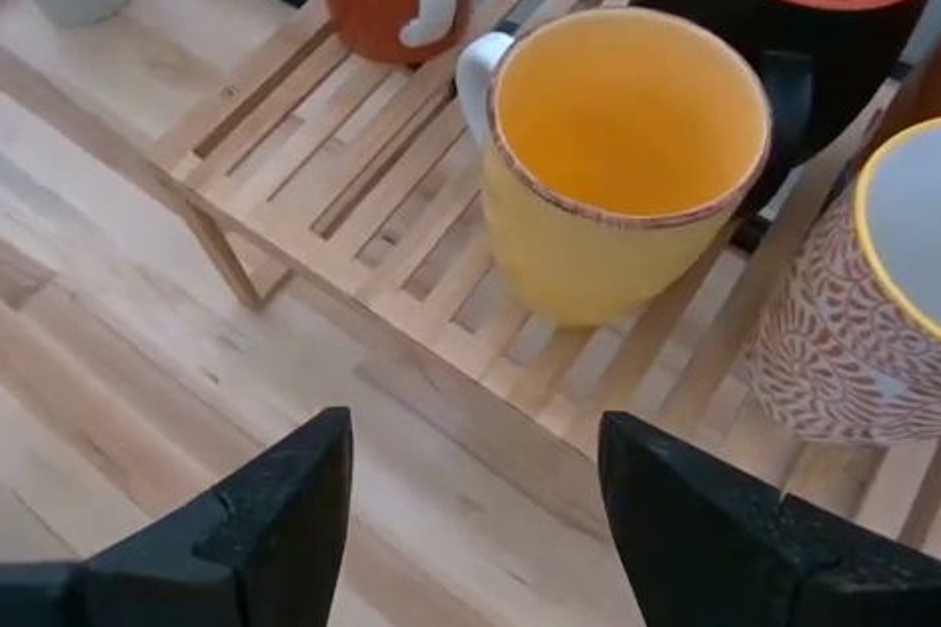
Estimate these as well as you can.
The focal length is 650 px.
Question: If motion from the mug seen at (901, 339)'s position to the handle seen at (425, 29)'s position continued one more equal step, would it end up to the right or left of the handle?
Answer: left

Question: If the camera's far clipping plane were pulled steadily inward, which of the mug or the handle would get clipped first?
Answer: the handle

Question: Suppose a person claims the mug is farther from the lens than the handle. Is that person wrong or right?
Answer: wrong

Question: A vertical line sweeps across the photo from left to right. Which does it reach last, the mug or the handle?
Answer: the mug

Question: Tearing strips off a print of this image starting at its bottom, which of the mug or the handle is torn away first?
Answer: the mug

